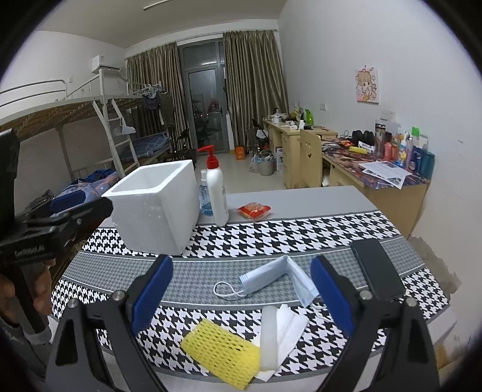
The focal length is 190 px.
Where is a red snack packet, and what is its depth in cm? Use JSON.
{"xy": [255, 211], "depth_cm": 47.1}
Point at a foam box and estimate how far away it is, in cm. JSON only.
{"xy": [156, 202], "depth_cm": 31.0}
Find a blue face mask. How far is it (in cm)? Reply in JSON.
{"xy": [253, 281], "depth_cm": 27.5}
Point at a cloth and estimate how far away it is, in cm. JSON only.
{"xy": [292, 324], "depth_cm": 22.5}
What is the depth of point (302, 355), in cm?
18.3
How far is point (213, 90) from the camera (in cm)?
333.5
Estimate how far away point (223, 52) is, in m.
2.856
